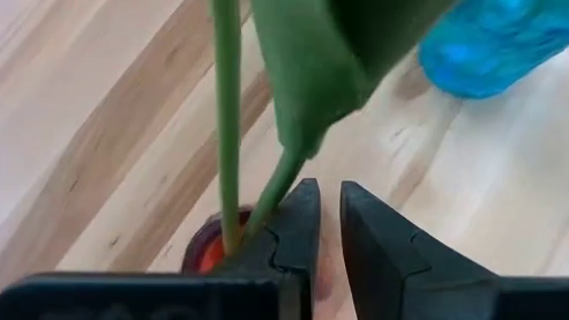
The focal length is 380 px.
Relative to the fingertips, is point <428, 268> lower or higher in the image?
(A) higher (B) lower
B
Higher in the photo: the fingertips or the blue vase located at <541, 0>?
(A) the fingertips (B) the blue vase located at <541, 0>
B
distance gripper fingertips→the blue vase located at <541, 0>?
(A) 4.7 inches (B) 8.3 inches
A
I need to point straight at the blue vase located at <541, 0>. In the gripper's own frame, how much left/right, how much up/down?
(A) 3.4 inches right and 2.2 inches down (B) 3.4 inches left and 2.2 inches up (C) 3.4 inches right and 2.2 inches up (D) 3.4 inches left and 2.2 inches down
C
